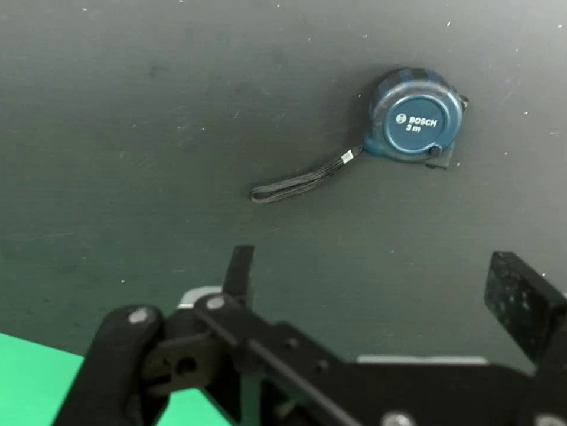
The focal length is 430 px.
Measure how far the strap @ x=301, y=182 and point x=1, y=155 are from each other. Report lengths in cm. 25.1 cm.
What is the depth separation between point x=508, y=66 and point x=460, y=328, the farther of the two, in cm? 12.0 cm.
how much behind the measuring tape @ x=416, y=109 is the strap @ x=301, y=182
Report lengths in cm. 6.7 cm.
